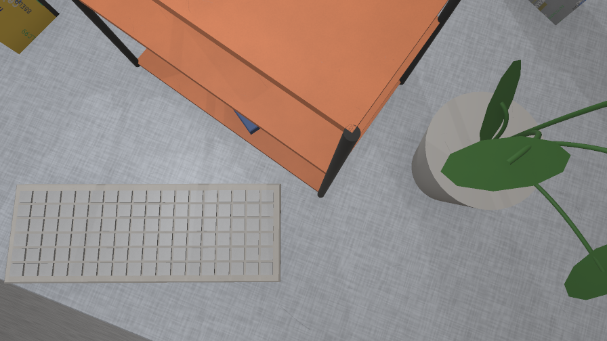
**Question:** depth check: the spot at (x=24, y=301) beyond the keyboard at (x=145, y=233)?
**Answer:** yes

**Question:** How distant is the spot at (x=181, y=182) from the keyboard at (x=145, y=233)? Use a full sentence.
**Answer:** The estimated distance from the spot at (x=181, y=182) to the keyboard at (x=145, y=233) is 8.3 cm.

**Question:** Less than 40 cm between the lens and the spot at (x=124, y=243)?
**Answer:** no

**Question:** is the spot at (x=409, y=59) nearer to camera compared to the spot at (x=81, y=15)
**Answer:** yes

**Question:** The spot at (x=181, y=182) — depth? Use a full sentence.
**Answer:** The distance from the camera to the spot at (x=181, y=182) is 52.7 cm.

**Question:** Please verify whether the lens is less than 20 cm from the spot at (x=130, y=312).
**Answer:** no

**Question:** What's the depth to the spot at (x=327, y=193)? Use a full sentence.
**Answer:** The distance between the lens and the spot at (x=327, y=193) is 52.7 cm.

